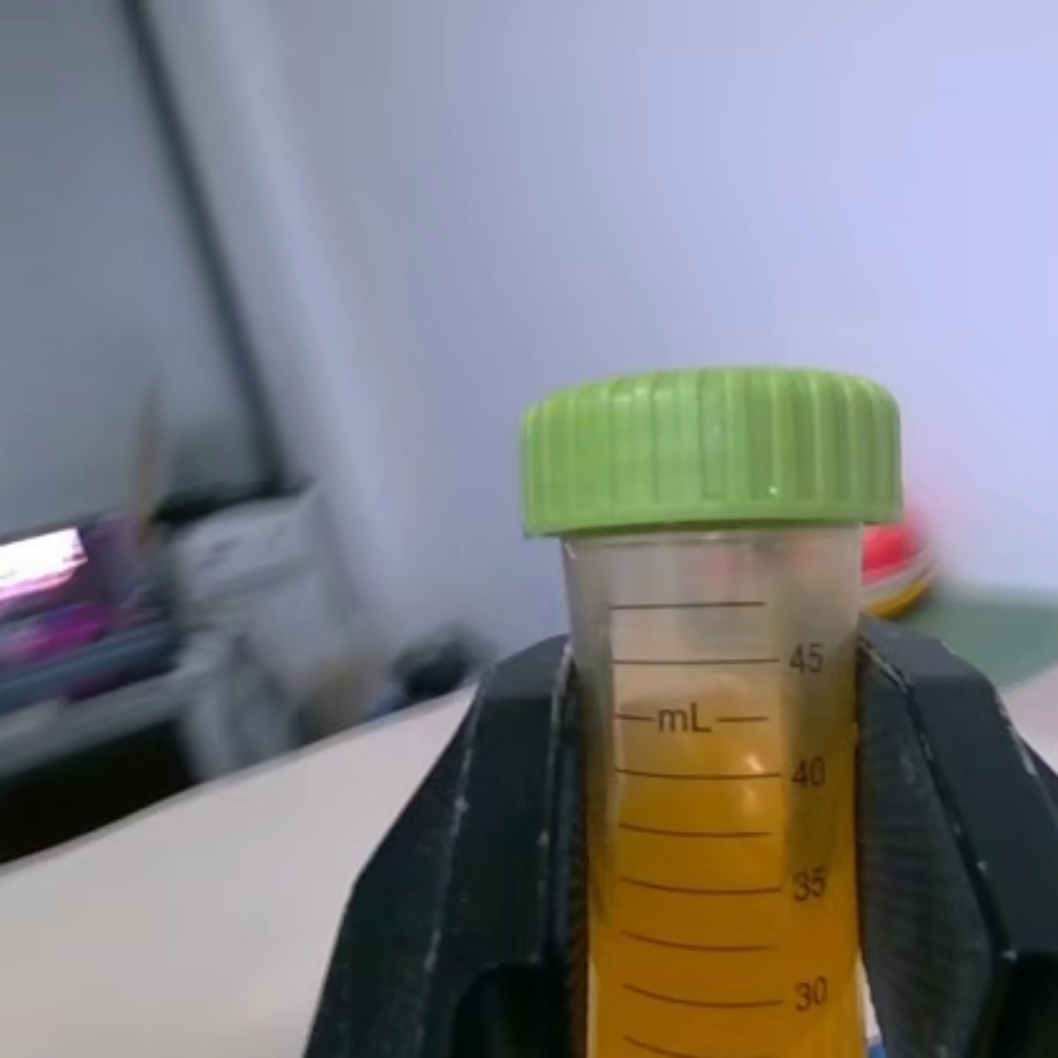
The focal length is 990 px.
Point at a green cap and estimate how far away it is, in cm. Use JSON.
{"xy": [710, 445], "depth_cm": 7.4}
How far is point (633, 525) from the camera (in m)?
0.08
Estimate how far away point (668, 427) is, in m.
0.07
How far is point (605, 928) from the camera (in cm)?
8.7
